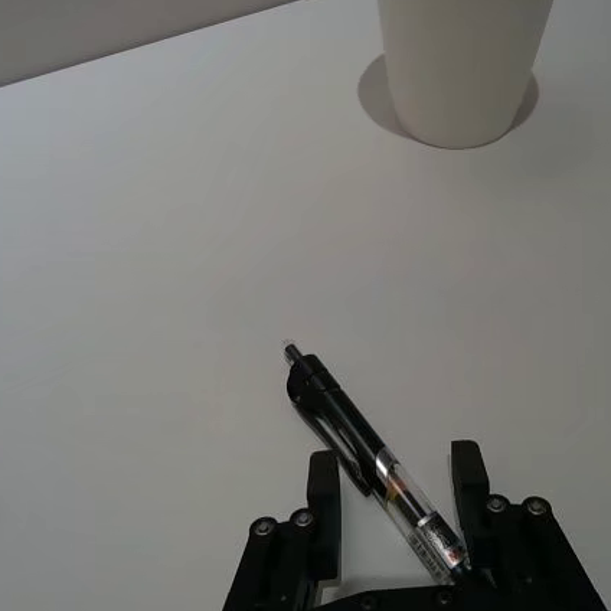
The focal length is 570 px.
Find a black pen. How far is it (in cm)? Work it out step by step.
Position in the image: (324, 407)
Edges: (283, 354), (457, 576)
Size in pixels = sqrt((457 - 283)^2 + (576 - 354)^2) = 282 px
Real size ≈ 9.2 cm
Distance = focal length * real size / size in pixels = 570 * 9.2 / 282 = 18.6 cm
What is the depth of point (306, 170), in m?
0.265
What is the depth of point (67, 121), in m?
0.291
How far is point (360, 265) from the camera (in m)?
0.232
